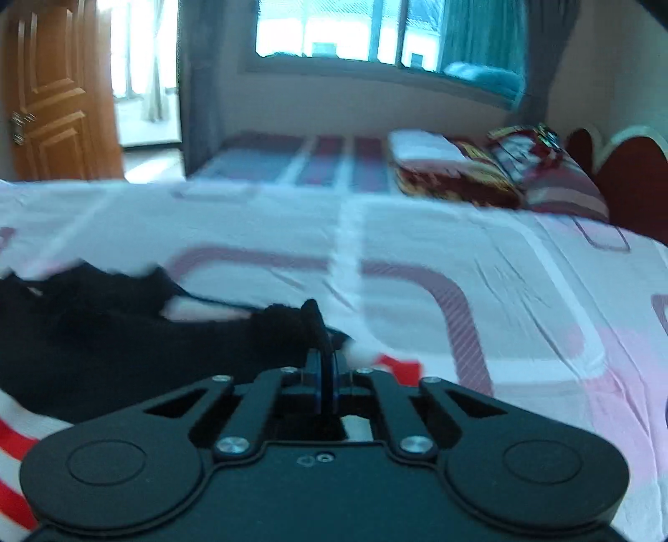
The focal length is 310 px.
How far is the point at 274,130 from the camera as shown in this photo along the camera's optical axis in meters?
1.61

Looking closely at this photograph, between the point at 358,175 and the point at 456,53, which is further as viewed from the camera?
the point at 456,53

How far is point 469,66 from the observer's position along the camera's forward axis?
5.628 feet

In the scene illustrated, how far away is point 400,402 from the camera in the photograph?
77 mm

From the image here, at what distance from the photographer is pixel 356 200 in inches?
14.33

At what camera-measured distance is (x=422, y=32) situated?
2116 millimetres

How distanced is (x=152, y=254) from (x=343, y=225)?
19.4cm

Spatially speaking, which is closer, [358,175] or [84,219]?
[84,219]

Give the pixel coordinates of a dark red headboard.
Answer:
(626, 166)

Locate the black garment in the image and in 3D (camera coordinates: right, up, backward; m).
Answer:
[104,332], at (-0.141, -0.030, -0.158)

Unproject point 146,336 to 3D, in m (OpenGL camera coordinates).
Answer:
(-0.107, -0.031, -0.161)

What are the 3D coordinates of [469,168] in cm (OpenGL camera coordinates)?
(55.4, 45.4, -105.9)

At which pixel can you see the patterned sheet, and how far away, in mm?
[459, 259], 288 mm

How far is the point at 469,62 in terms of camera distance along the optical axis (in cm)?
221.0

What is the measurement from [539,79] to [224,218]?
6.516ft

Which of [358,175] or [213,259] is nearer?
[213,259]

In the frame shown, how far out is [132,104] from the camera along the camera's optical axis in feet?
8.91

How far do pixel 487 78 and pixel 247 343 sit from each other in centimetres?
232.7

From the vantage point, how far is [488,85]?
4.876 feet

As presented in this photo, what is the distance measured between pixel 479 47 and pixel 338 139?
2149 mm
